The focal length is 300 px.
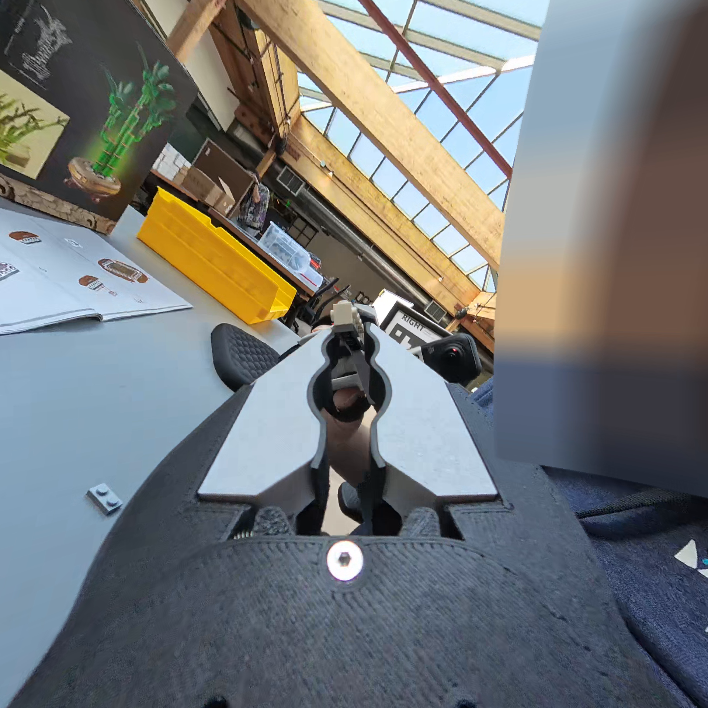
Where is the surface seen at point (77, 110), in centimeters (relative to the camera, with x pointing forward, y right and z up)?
(34.6, -32.2, 28.3)

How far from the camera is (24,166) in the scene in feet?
1.118

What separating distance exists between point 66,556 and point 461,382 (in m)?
0.277

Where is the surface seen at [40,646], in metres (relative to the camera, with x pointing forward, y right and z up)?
(0.105, -0.111, -0.103)

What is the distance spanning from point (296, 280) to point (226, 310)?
4.217ft

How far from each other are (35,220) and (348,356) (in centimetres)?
44.1

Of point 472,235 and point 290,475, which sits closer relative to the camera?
point 290,475

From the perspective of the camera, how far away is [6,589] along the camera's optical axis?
110mm

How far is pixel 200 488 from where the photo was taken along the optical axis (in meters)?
0.066

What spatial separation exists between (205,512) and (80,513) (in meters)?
0.141

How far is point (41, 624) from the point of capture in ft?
0.359

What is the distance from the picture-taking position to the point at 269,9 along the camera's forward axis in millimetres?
3582

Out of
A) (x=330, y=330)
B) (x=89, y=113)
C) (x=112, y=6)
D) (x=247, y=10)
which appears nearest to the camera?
(x=330, y=330)

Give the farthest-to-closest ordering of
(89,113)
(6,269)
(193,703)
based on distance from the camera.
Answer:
(89,113)
(6,269)
(193,703)

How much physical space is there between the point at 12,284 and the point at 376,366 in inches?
11.94

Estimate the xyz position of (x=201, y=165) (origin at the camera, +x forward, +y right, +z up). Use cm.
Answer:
(461.2, -236.7, 292.3)

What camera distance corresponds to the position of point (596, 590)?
5.0 cm

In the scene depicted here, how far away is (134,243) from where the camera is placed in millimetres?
532

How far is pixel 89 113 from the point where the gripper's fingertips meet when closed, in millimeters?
465

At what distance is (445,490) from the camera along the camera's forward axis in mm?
65

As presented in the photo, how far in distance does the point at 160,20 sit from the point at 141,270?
711.8cm

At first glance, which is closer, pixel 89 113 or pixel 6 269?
pixel 6 269

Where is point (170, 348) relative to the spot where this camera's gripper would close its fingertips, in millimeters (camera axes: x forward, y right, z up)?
(175, -202, -8)

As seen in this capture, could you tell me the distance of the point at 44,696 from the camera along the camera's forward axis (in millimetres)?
40

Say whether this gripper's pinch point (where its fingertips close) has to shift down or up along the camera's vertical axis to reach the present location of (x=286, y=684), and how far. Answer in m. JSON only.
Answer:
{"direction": "down", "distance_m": 0.057}

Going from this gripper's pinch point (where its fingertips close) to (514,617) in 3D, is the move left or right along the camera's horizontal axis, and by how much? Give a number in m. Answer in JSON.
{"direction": "right", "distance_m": 0.024}

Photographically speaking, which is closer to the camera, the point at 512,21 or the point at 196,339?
the point at 196,339
